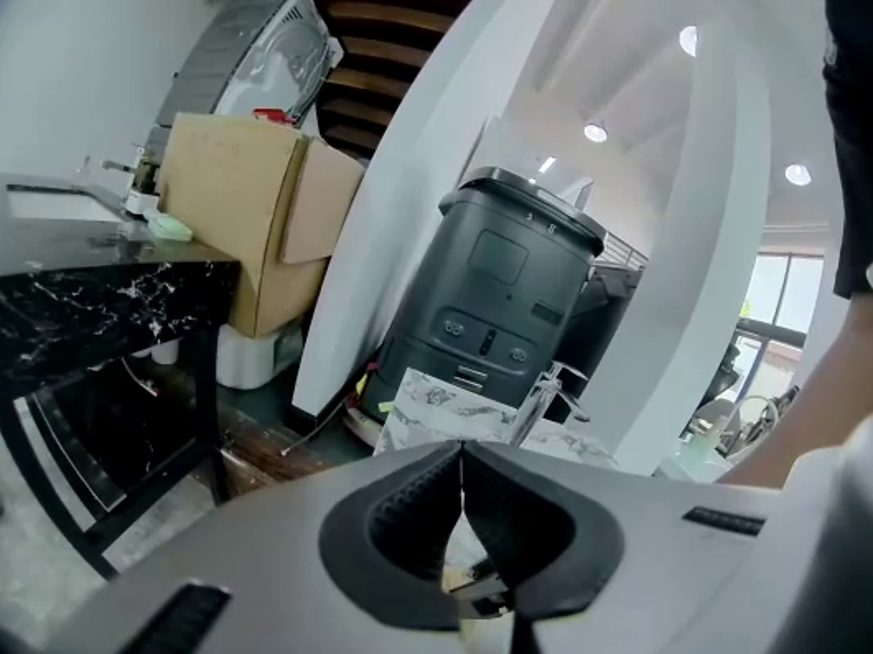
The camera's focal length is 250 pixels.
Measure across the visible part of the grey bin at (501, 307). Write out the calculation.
Real span ≈ 53.3 cm
Opposite edges: (411, 282), (559, 345)
Apparent span = √((559 - 411)² + (345 - 282)²) = 161 px
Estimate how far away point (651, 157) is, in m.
3.631
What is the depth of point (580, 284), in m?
0.797
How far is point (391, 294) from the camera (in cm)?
112.0
